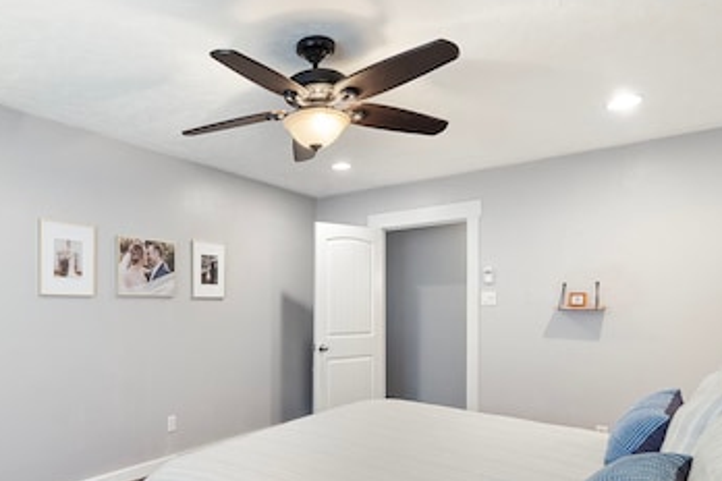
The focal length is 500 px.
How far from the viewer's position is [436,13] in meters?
2.11

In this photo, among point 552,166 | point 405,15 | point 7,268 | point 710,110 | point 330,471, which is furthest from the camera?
point 552,166

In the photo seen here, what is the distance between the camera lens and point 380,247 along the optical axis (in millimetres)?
4771

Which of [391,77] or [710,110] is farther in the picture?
[710,110]

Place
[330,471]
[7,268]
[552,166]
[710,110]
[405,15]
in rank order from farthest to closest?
[552,166] → [710,110] → [7,268] → [405,15] → [330,471]

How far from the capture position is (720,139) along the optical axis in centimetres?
375

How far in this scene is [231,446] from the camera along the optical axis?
1.96 m

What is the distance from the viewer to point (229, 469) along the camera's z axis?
66.5 inches

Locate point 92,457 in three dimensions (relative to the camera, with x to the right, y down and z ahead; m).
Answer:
(-1.75, 1.41, 2.83)

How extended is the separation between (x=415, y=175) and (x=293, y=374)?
2.12 meters

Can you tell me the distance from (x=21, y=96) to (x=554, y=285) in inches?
148

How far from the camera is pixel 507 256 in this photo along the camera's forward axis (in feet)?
14.0

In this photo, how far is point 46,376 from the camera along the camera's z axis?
2629 mm

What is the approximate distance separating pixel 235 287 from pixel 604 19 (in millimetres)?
2956

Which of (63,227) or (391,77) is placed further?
(63,227)

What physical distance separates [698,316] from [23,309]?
4191mm

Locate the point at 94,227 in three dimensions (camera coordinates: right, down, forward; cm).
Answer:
(-176, -10, 301)

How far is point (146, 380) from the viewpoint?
325 centimetres

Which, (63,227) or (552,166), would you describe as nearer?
(63,227)

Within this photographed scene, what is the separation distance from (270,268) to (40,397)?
2.32m

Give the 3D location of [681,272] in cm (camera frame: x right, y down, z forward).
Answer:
(197, 25, 377)

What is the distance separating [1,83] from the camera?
232 cm

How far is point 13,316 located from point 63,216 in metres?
0.69
